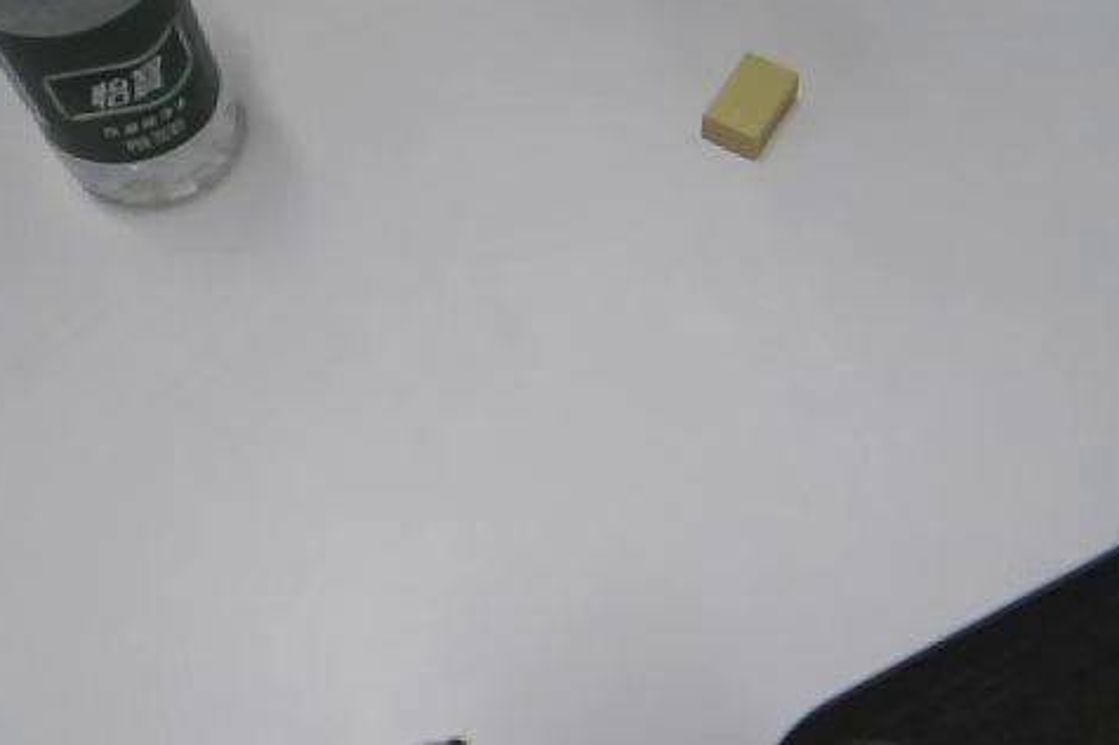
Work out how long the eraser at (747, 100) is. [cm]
3.4cm.
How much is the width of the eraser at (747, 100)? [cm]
2.3cm
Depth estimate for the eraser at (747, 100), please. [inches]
Around 15.2in.
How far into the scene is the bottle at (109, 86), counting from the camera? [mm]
Maybe 325mm.
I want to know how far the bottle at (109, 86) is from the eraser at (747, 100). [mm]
About 194mm apart.
